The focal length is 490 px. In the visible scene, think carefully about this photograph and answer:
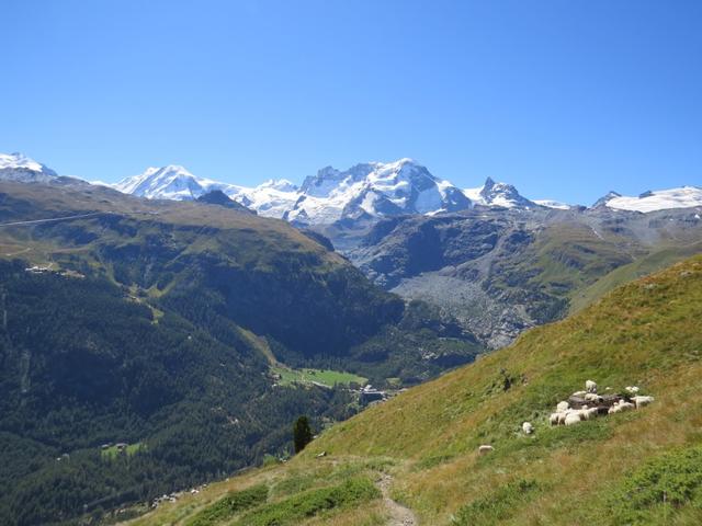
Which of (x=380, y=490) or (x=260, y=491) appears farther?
(x=260, y=491)

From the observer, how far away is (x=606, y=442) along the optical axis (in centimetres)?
2198

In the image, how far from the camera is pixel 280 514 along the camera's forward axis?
1070 inches

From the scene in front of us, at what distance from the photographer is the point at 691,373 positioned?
30.6m

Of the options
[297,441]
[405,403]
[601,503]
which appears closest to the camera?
[601,503]

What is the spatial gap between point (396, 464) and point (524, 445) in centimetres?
1313

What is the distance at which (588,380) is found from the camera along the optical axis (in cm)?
3494

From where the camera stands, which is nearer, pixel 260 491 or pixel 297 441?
pixel 260 491

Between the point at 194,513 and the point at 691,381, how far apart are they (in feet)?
116

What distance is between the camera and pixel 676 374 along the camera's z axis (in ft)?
105

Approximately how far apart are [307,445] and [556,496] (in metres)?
57.0

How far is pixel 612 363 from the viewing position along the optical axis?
37000 millimetres

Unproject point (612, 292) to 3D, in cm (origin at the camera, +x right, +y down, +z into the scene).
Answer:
(2684, 298, 5025)

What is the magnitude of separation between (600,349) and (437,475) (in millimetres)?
20150

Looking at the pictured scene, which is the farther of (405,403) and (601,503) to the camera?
(405,403)

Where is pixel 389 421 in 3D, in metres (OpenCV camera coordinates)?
(4.44, 18.06, 55.81)

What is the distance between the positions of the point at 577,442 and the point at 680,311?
2346 centimetres

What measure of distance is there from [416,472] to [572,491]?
1648 centimetres

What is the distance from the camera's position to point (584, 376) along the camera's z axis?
3675 centimetres

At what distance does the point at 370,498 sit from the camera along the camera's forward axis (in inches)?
1069

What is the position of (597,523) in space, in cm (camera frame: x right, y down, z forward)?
(668, 707, 1329)

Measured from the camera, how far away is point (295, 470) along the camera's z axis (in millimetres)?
42250

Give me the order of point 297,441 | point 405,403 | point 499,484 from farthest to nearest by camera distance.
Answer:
point 297,441
point 405,403
point 499,484
